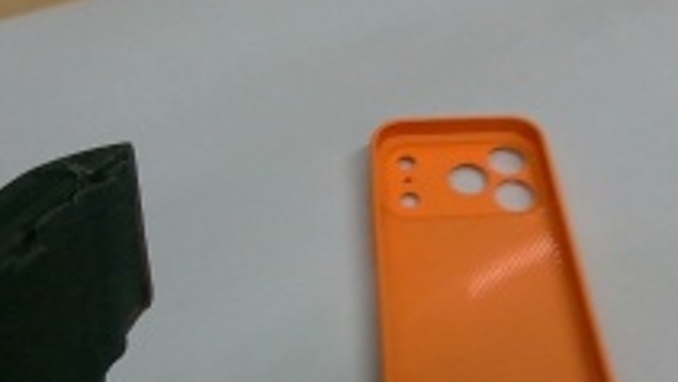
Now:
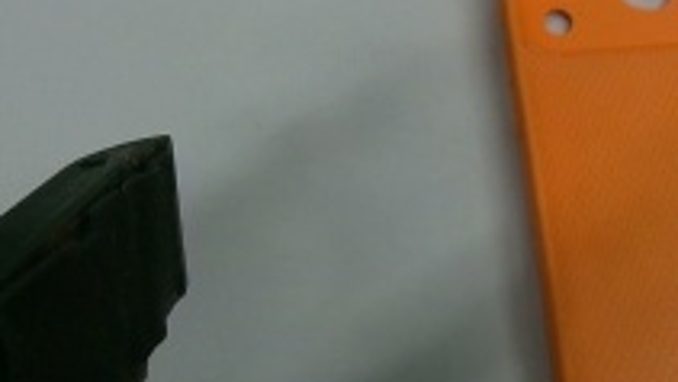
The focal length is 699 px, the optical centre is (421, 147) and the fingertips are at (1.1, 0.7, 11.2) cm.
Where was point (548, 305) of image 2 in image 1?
[381, 371]
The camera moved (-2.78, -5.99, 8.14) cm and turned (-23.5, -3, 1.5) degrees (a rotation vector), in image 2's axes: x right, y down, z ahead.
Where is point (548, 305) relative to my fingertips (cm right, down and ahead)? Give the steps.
In image 1: (381, 371)
Lens distortion: small
Without the rotation = (381, 371) rotated by (23.5, 3, -1.5) degrees = (421, 77)
Disparity in y = 77 - 305 = -228 px
Pixels from centre = 77 - 147 = -70 px
Depth = (focal length · move down - pixels from centre · move ahead) / disparity = (699 · (-5.99) - (-70) · 8.14) / (-228) = (-4187.01 - (-569.8)) / (-228) = -3617.21 / (-228) = 15.9 cm
Right of the camera = (x - centre x) · depth / focal length = (548 - 421) · 15.9 / 699 = 2.9 cm
Down from the camera = (y - centre y) · depth / focal length = (305 - 147) · 15.9 / 699 = 3.6 cm
Offset = (right, down, depth) - fingertips = (2.9, 3.6, 15.9) - (1.1, 0.7, 11.2) = (1.8, 2.9, 4.7) cm
Between the fingers? no
